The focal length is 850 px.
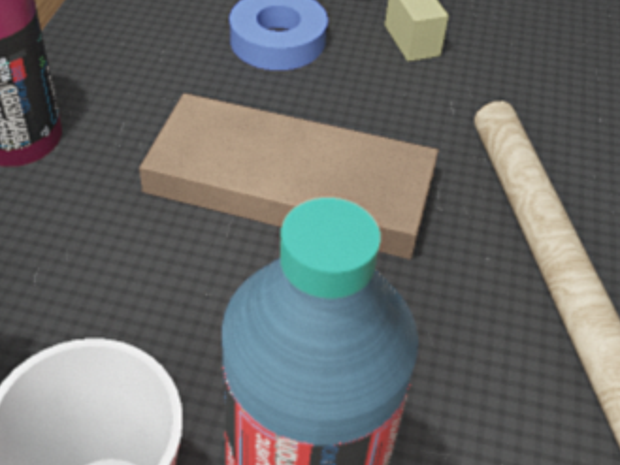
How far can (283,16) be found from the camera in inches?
24.16

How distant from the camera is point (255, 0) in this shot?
0.61 meters

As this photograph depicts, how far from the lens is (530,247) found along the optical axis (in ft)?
1.59

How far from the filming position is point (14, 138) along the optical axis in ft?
1.63

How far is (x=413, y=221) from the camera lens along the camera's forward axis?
474 millimetres

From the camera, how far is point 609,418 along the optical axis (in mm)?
415

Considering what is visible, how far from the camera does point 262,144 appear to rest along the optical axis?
1.665 ft
